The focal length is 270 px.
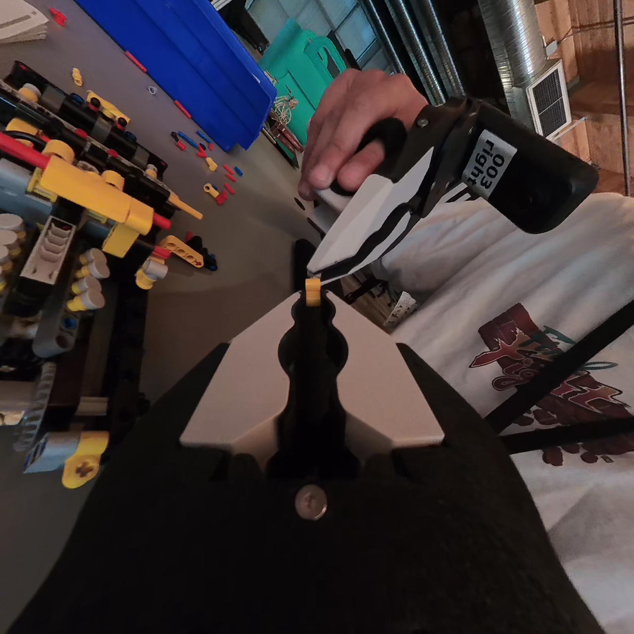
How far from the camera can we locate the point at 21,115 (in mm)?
123

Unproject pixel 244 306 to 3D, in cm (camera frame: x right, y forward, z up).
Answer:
(-6.5, 23.7, 1.0)

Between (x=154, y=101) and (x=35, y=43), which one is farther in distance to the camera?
(x=154, y=101)

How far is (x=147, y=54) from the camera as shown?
33.2 cm

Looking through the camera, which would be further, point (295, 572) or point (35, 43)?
point (35, 43)

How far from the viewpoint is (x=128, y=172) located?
0.15 meters

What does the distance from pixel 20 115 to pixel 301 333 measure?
218 millimetres

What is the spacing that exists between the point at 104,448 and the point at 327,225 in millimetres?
169

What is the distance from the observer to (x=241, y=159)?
1.483ft

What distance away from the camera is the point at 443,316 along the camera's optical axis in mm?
343

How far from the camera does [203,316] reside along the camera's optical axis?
0.636 ft

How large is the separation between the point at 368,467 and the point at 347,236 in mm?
117

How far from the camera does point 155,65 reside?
1.114ft

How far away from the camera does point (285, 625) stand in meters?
0.04

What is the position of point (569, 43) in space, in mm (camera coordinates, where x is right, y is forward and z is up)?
(2905, 3065, 3156)

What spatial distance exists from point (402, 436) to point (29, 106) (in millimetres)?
207

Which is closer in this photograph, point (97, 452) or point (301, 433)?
point (97, 452)

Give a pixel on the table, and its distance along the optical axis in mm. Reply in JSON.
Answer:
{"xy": [246, 240], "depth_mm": 310}
